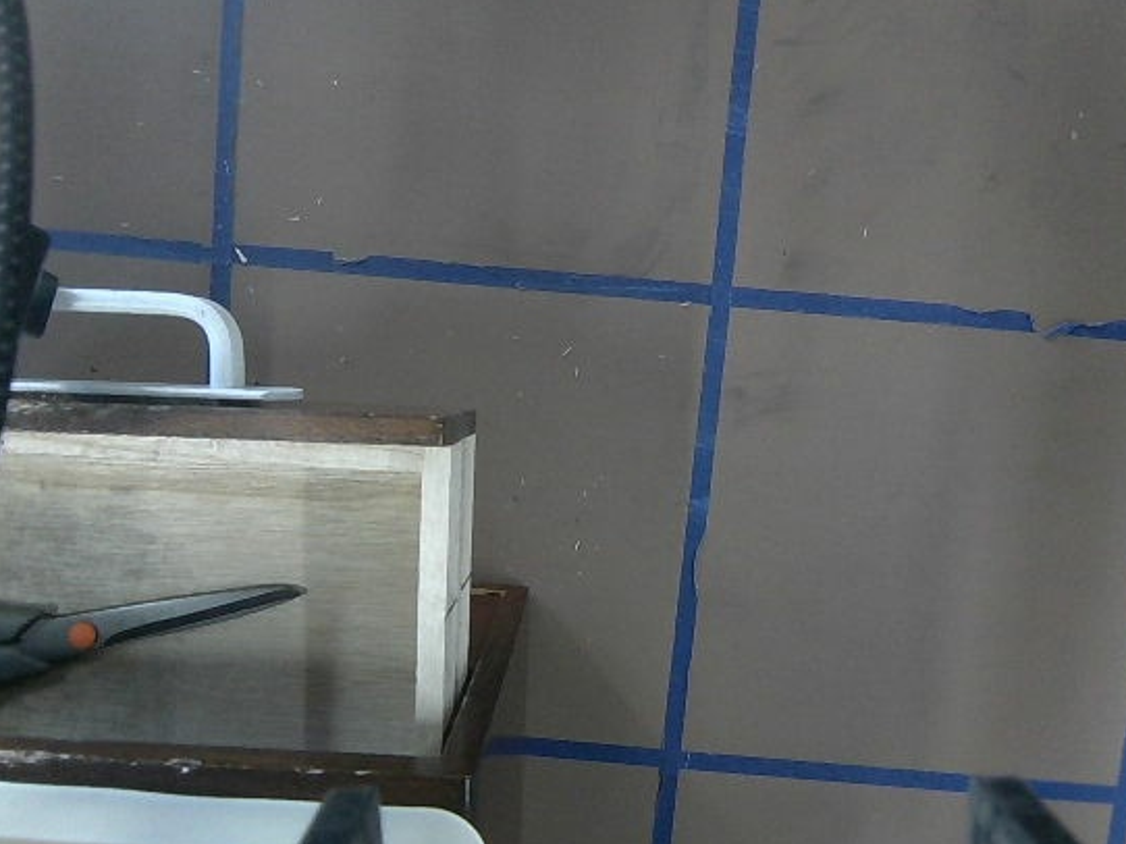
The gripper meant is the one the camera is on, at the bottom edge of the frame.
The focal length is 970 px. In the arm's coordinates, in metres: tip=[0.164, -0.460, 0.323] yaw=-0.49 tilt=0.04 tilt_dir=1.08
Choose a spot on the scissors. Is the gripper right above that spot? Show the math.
Scissors: at (158, 614)
Going straight down, the gripper lands at: (626, 532)
Offset right in the picture ≈ -0.178 m
Offset up in the picture ≈ -0.009 m
Picture right, in the arm's axes = (cos(yaw), sin(yaw)) = (cos(-0.49), sin(-0.49)) = (0.882, -0.471)
Picture up, in the arm's axes = (-sin(yaw), cos(yaw)) = (0.471, 0.882)
Move = offset right × picture right + offset up × picture up = -0.178 × (0.882, -0.471) + (-0.009) × (0.471, 0.882) = (-0.161, 0.076) m
New position = tip + move = (0.164, -0.460) + (-0.161, 0.076) = (0.003, -0.384) m
Length of the move = √((-0.161)² + 0.076²) = 0.178 m
Lined up (within 0.02 m)? 0.178 ≥ 0.02, so no
